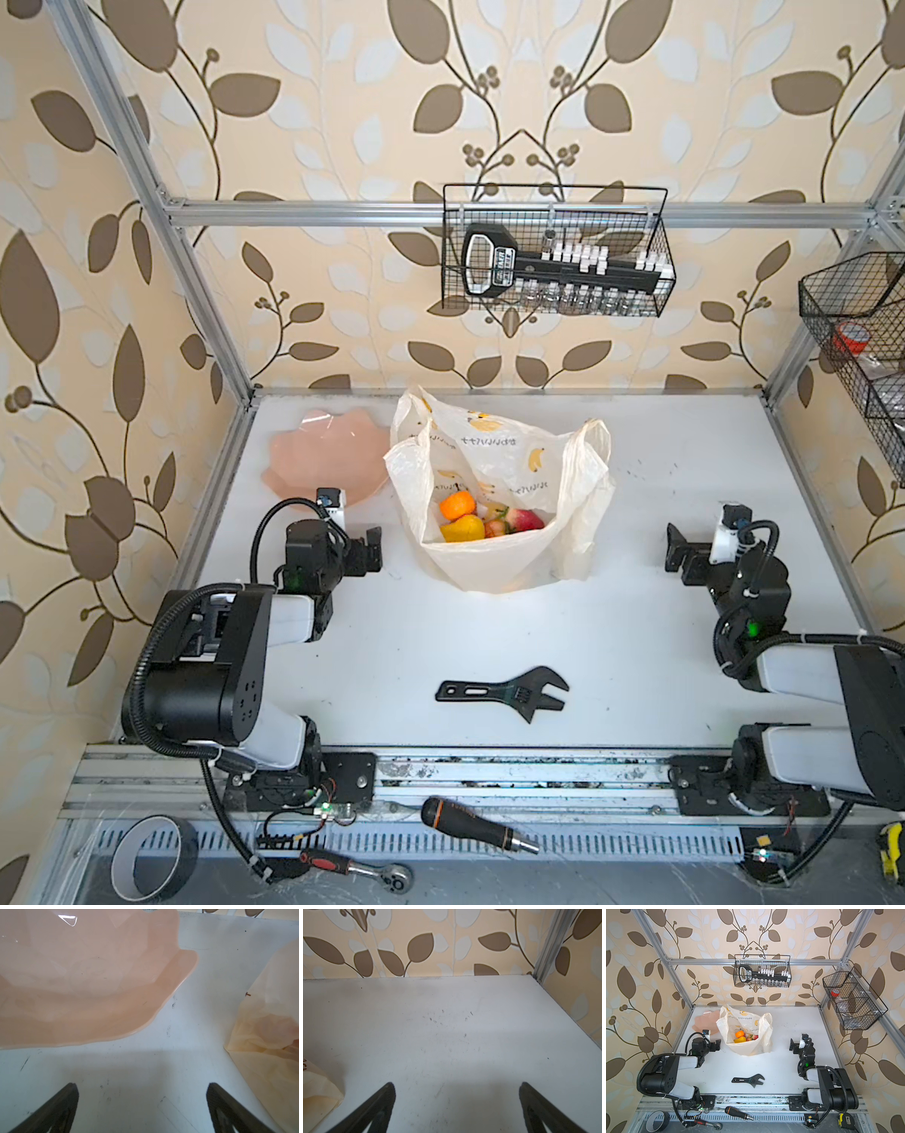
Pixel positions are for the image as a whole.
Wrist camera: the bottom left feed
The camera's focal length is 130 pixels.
[INFO] the bag @ 292,1041 forward distance from tips along the approach axis: 4.8 cm
[INFO] sideways and up-down TCP shift to the bag @ 292,1041: 15.5 cm to the right, then 0.4 cm up
[INFO] hand-frame displacement to the pink petal-shaped dish @ 69,975: 10.6 cm to the left, then 5.0 cm up, then 13.0 cm forward
